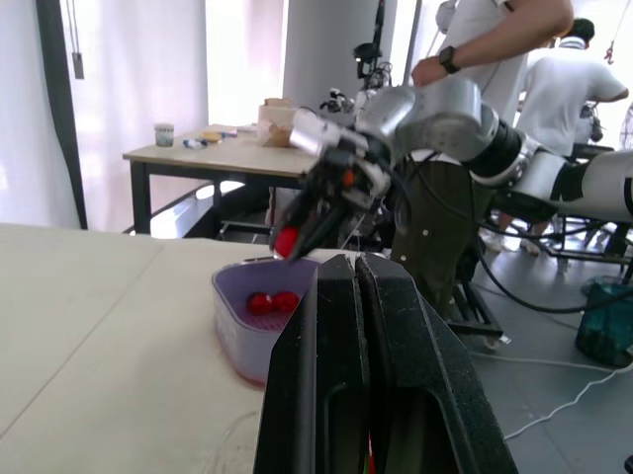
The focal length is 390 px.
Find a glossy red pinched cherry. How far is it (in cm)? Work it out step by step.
Location: (288, 241)
Edge pixels: (280, 254), (291, 227)
Size in the image = sqrt((291 - 280)**2 + (254 - 227)**2) = 29 px
Real size ~ 2.7 cm
Distance = focal length * real size / size in the image = 390 * 2.7 / 29 = 36.3 cm
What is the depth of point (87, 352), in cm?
40.3
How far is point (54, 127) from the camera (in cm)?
105.6
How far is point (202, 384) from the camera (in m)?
0.371
